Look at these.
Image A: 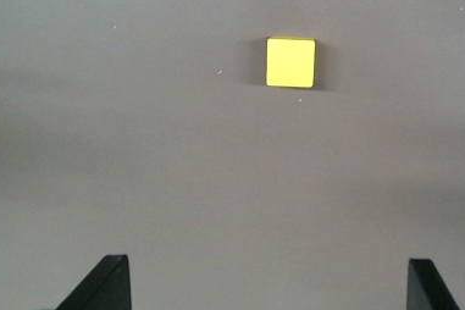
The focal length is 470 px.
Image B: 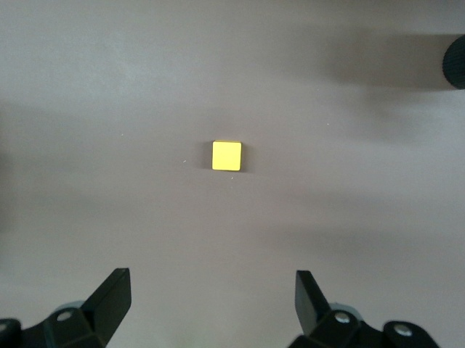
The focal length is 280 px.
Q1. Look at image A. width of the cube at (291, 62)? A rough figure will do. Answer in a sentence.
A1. For the cube at (291, 62), the width is 5 cm.

